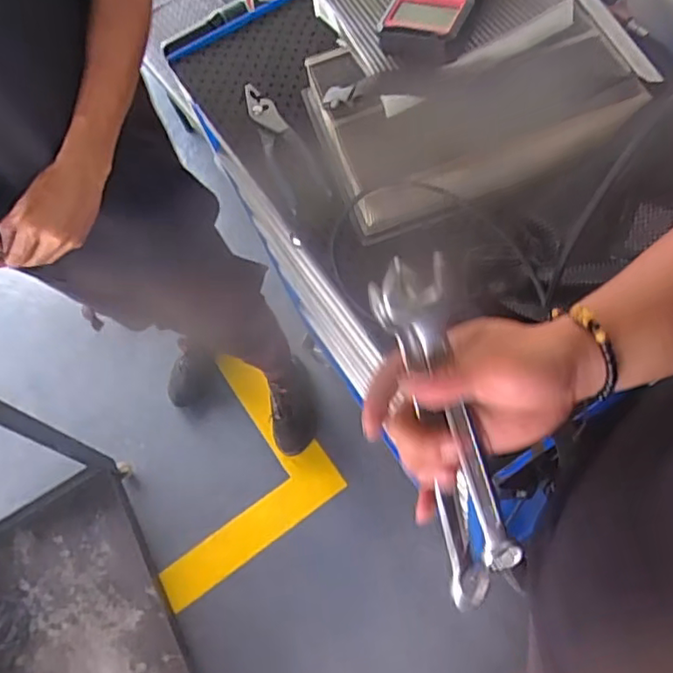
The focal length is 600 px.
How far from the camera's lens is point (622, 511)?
46.4 centimetres

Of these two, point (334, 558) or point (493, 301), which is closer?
point (493, 301)

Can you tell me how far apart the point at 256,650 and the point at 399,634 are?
12.46 inches

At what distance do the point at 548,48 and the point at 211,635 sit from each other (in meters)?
1.300

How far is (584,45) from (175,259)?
691mm

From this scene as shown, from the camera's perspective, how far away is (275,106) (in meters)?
0.714

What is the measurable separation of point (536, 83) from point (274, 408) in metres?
1.072

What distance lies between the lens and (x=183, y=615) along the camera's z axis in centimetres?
137.1

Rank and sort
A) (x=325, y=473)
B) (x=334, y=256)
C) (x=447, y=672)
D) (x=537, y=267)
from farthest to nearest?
(x=325, y=473) → (x=447, y=672) → (x=334, y=256) → (x=537, y=267)

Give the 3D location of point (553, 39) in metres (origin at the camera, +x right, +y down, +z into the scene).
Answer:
(0.220, -0.300, 0.597)

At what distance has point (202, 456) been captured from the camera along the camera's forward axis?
1.538m

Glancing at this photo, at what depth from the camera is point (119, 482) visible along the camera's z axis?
58.82 inches

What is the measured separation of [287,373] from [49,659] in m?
0.797

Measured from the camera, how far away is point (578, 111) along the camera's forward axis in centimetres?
57.1

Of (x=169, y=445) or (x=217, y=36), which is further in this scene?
(x=169, y=445)

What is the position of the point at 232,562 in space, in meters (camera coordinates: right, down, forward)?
(-0.239, 0.526, 1.428)

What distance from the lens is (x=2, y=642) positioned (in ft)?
4.532

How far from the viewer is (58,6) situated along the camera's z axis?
0.628 meters

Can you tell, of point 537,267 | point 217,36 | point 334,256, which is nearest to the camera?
point 537,267

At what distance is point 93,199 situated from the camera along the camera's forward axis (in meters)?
0.693

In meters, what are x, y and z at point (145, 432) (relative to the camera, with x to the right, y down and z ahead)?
(-0.483, 0.243, 1.571)

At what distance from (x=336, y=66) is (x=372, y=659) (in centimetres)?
121.2

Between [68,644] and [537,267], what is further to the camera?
[68,644]
